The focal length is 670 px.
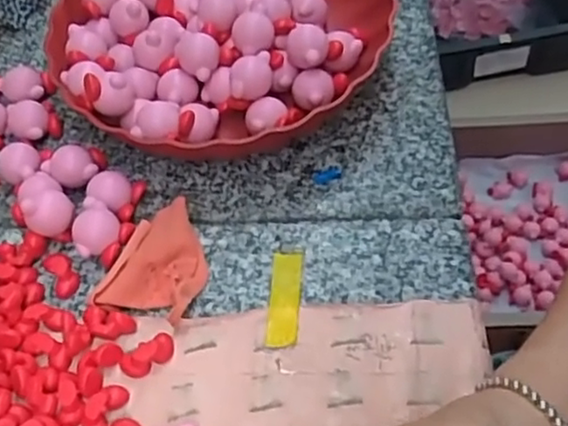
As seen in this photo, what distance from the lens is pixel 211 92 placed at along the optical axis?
0.47 m

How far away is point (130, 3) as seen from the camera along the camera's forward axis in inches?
19.20

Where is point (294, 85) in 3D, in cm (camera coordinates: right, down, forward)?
(0.6, -8.8, 46.4)

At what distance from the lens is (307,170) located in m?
0.46

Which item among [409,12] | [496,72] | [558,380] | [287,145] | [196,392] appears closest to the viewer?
[558,380]

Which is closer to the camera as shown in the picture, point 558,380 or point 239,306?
point 558,380

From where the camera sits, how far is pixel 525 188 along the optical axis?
1325mm

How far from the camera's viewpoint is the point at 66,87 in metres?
0.46

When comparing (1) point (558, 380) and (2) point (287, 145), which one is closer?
(1) point (558, 380)

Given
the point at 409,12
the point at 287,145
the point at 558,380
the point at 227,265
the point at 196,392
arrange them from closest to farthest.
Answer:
the point at 558,380
the point at 196,392
the point at 227,265
the point at 287,145
the point at 409,12

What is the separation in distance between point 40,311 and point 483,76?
129.8cm

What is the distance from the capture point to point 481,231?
1.25 m

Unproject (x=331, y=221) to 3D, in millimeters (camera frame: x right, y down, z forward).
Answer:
(29, 5, 426)

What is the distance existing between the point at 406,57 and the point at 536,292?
0.80 m

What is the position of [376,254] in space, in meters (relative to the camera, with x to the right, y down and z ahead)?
(0.055, 0.025, 0.408)

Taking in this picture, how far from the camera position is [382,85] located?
49.5cm

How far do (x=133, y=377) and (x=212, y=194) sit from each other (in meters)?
0.14

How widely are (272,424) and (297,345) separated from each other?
4.6cm

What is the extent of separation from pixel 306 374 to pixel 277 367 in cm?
1.6

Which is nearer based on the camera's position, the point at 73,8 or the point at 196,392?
the point at 196,392

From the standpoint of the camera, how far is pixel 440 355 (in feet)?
1.21

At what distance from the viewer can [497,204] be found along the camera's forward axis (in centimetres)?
130.1

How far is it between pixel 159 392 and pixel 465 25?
1455 mm
